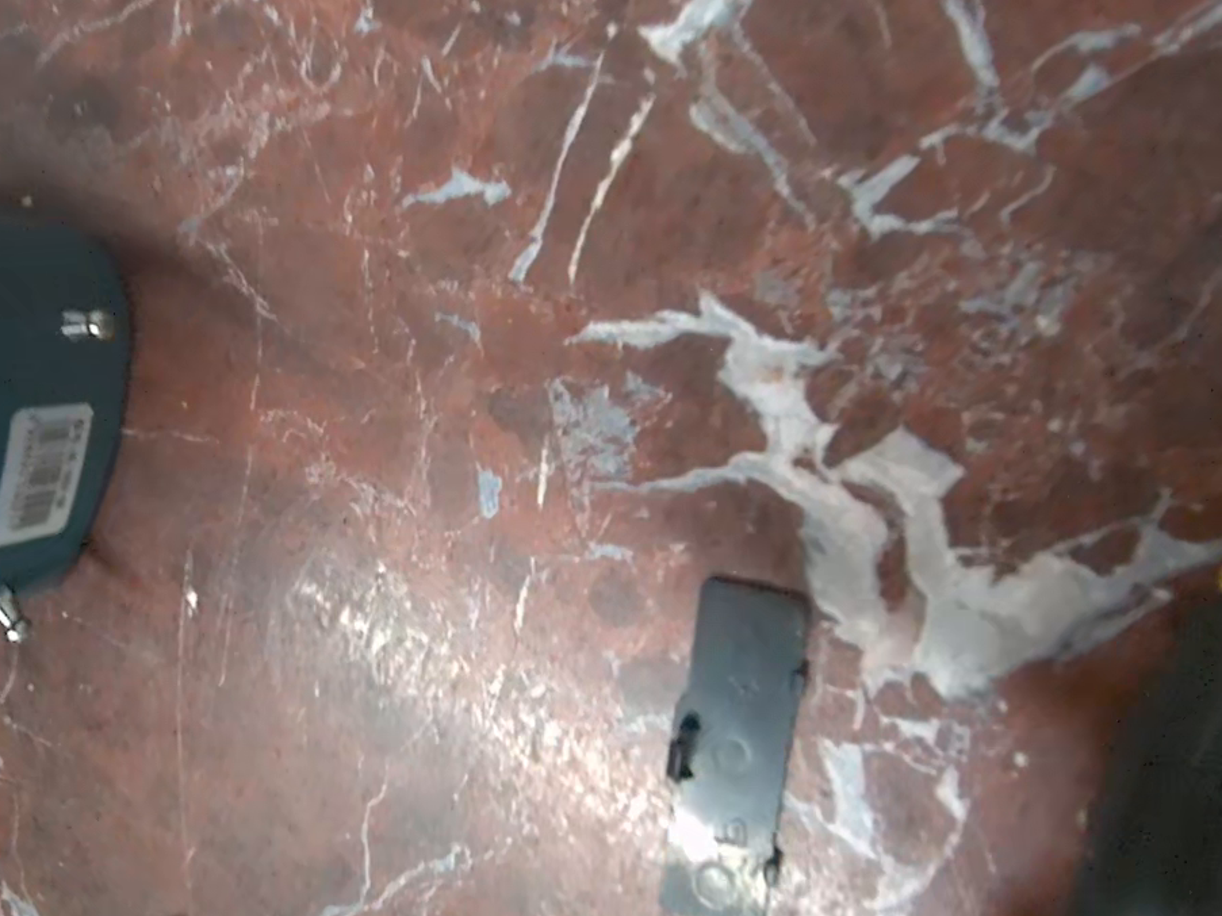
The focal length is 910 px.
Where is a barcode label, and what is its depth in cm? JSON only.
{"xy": [45, 444], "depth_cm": 19.1}
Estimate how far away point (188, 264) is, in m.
0.199
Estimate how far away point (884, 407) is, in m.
0.142
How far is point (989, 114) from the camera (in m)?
0.134
